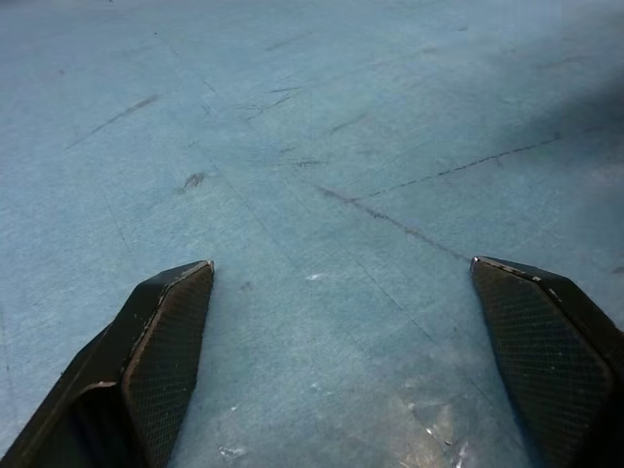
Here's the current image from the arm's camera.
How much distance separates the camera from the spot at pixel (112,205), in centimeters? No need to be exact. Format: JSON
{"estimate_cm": 13}
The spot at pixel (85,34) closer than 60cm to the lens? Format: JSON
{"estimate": true}
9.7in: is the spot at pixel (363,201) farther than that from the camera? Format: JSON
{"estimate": false}
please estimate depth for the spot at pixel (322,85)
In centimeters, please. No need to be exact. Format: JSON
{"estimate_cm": 19}
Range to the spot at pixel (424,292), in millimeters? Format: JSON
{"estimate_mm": 106}
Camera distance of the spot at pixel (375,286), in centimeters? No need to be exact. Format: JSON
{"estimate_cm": 11}
